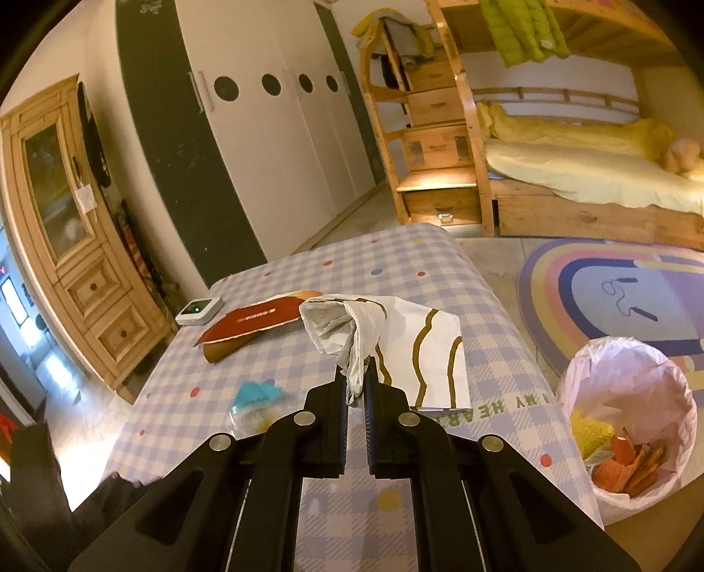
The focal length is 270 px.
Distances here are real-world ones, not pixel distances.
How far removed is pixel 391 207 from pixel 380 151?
3.236ft

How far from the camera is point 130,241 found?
3.387 feet

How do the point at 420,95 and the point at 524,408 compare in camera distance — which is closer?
the point at 524,408

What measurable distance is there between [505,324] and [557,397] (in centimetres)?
16.2

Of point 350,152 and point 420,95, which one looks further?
point 350,152

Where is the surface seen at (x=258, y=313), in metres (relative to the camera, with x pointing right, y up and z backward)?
(-0.116, -0.016, -0.308)

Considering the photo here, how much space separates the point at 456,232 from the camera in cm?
131.1

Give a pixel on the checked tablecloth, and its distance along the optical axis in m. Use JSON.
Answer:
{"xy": [396, 260], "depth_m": 0.348}

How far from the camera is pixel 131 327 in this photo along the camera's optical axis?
2.885ft

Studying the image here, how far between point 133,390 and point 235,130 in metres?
1.368

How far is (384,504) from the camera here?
0.396ft

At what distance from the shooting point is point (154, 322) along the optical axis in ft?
3.218

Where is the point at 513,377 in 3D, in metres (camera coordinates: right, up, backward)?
(0.113, -0.056, -0.165)

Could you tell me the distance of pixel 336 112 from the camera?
179.0cm

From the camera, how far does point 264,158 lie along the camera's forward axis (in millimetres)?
1277

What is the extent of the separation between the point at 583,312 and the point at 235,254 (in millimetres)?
1438

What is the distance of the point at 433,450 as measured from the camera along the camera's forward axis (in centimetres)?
6.3

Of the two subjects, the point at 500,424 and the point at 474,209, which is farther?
the point at 474,209
